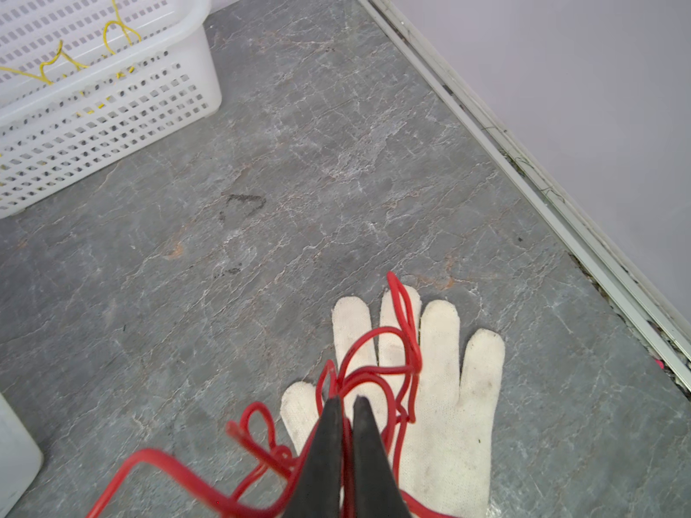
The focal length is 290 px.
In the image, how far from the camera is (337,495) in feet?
0.195

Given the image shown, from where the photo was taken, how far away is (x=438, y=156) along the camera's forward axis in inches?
11.17

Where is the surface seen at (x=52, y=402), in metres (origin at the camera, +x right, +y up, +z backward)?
(-0.252, -0.115, -0.252)

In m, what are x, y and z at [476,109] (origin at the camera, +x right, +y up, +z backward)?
(0.158, 0.169, -0.347)

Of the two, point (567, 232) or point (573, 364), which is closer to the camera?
point (573, 364)

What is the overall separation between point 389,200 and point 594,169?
185mm

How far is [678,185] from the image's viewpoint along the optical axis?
211mm

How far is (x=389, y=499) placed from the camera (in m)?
0.054

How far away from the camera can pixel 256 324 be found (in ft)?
0.832

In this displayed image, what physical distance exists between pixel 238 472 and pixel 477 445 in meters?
0.174

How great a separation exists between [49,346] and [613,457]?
0.459 m

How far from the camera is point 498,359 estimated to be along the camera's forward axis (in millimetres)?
219

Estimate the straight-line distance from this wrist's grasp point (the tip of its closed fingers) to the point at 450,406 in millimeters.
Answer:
149

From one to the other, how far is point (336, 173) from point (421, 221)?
0.096 metres

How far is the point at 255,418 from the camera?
0.233m

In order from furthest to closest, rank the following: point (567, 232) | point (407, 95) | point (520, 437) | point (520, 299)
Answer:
point (407, 95) > point (567, 232) > point (520, 299) > point (520, 437)

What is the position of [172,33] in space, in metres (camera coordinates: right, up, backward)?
(-0.137, 0.167, -0.223)

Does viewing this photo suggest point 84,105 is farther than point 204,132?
No

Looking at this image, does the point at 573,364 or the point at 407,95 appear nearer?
the point at 573,364

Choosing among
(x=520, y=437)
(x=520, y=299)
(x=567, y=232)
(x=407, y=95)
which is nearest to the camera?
(x=520, y=437)

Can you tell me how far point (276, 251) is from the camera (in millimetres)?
273

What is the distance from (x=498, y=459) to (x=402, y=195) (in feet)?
0.675

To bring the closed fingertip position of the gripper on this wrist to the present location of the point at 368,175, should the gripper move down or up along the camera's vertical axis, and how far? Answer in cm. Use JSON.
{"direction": "up", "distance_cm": 12.5}

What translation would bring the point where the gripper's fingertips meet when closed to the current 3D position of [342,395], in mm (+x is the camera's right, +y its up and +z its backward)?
(0, -11, -39)

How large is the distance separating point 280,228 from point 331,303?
86 mm

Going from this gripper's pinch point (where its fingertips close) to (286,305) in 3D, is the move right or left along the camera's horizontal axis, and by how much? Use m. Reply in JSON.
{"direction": "left", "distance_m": 0.051}

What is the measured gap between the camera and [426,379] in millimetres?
221
